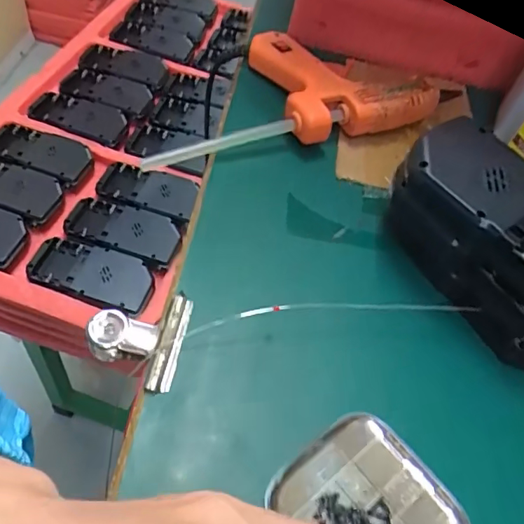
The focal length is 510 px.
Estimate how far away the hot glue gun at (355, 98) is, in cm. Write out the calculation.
Edges: (247, 49), (435, 109)
Physical span: about 14.4 cm
Span in the image = sqrt((435 - 247)^2 + (109 - 49)^2) = 197 px
Depth = focal length * physical span / span in the image = 510 * 14.4 / 197 = 37.3 cm
